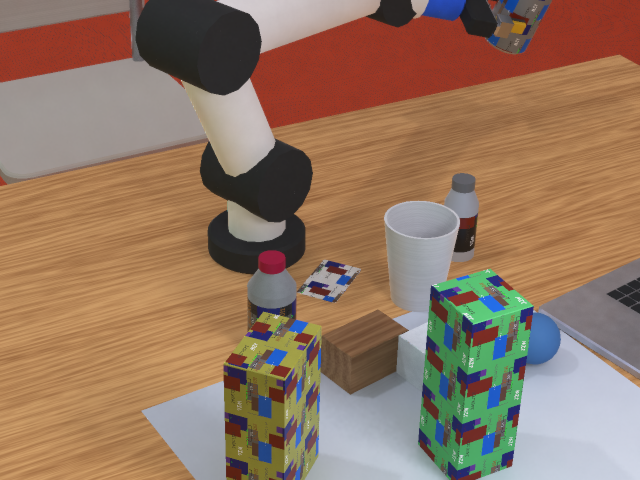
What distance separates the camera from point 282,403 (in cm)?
112.0

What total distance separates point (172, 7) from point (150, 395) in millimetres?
433

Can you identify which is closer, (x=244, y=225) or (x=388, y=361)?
(x=388, y=361)

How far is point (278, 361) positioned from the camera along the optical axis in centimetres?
112.7

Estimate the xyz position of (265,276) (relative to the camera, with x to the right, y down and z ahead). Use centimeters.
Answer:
(-6.1, 4.1, 136.0)

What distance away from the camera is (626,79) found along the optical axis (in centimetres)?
211.3

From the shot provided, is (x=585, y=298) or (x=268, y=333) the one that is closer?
(x=268, y=333)

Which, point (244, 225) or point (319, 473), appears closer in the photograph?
point (319, 473)

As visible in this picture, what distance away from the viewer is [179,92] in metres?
2.488

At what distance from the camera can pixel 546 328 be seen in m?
1.376

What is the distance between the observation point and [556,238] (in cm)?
165.1

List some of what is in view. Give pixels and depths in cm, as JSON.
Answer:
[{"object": "cup", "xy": [418, 254], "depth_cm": 143.9}]

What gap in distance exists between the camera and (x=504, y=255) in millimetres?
1611

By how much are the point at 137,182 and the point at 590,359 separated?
27.95 inches

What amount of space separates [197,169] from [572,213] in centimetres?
54.8

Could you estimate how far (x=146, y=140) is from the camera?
7.548 feet

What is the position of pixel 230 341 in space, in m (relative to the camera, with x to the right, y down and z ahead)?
(-0.106, 0.120, 1.435)

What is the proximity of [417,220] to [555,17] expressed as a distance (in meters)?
2.844
